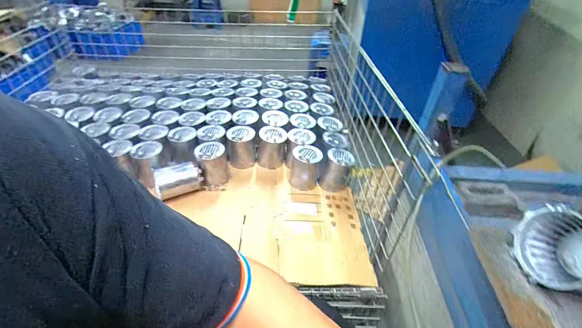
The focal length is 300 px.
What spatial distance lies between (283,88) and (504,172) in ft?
2.622

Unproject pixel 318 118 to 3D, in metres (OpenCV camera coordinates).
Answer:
(0.096, -0.162, 1.053)

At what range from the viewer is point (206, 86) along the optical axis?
47.99 inches

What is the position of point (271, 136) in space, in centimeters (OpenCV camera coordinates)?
(-6.3, -8.7, 93.9)

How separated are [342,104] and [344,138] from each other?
0.177 meters

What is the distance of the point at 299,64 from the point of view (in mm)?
1367

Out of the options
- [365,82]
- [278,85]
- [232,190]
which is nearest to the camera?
[365,82]

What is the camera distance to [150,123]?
990 millimetres

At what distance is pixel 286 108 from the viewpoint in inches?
42.09

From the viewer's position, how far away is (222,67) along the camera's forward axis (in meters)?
1.356

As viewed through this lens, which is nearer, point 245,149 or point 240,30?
point 245,149

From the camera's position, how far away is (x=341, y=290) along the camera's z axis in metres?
0.714

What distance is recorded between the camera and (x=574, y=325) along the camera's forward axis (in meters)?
0.337

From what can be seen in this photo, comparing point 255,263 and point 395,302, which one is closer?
point 255,263

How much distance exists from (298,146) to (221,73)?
65.0 centimetres

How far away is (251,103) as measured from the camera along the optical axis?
42.42 inches

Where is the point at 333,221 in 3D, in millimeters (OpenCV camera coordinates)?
(121, 160, 836)

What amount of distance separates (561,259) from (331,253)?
45.8 cm

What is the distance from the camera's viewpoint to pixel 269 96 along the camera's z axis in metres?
1.125

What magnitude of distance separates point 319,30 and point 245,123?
23.48 inches

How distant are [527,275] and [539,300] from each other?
1.26 inches

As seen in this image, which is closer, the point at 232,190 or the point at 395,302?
the point at 395,302

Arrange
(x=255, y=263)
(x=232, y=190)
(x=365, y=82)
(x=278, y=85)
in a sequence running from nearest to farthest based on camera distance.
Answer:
(x=255, y=263)
(x=365, y=82)
(x=232, y=190)
(x=278, y=85)
